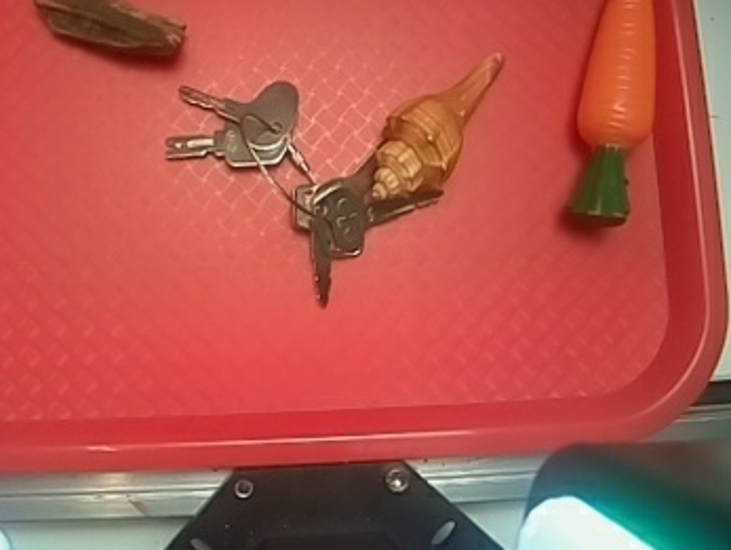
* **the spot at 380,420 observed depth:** 0.290 metres
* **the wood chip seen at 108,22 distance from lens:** 0.276 metres
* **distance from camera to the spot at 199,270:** 0.289 metres
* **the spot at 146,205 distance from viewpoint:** 0.288 metres
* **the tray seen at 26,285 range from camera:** 0.279 metres
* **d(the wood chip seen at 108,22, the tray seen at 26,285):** 0.118 metres
